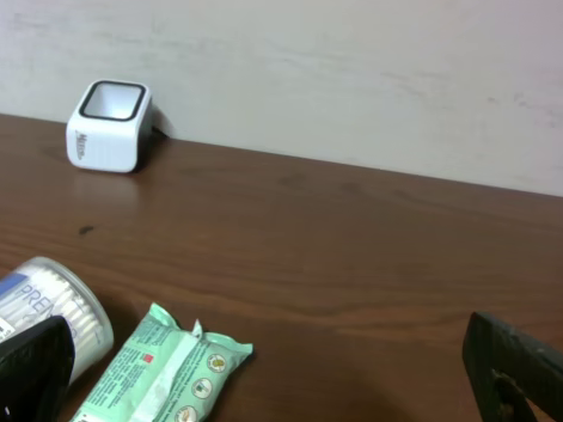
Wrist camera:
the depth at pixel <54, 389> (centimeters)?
8.5 cm
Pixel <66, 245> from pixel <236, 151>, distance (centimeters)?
30.4 cm
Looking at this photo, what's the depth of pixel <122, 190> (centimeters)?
45.5 cm
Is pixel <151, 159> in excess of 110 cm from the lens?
no
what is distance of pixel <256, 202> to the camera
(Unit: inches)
18.7 in
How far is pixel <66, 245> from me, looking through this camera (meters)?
0.356 m
